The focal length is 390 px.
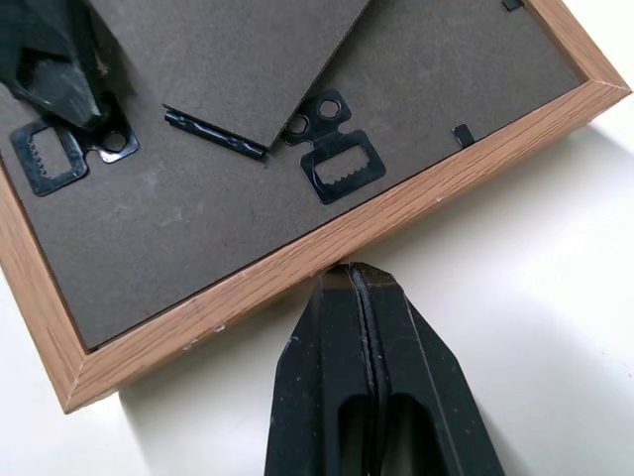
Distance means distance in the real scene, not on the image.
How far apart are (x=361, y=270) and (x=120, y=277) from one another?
5.8cm

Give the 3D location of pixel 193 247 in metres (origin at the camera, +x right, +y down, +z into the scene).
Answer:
(-0.029, 0.002, 0.095)

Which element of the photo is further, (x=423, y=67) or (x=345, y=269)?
(x=423, y=67)

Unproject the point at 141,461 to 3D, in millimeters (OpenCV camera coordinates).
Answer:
(-45, 59, 102)

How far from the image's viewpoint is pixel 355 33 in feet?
0.362

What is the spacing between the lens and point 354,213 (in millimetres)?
99

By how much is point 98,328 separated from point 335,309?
0.057m

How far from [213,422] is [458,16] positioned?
5.32 inches

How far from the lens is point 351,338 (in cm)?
6.7

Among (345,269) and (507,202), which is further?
(507,202)

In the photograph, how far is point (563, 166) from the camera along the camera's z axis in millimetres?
131

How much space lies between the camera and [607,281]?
11.7cm

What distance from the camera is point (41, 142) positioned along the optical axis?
0.101 metres

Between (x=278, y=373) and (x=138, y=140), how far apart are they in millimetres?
73

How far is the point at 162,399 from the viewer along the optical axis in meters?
0.103

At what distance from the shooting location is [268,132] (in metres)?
0.101

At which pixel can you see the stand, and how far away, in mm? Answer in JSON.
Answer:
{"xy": [248, 59], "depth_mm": 105}
